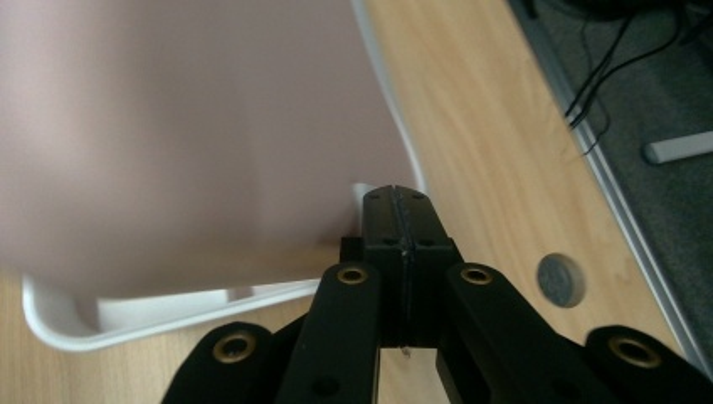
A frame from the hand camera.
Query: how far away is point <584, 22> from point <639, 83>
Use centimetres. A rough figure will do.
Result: Best guess: 30 centimetres.
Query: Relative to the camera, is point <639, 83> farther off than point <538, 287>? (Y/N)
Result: Y
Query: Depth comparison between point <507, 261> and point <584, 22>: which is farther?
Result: Point <584, 22>.
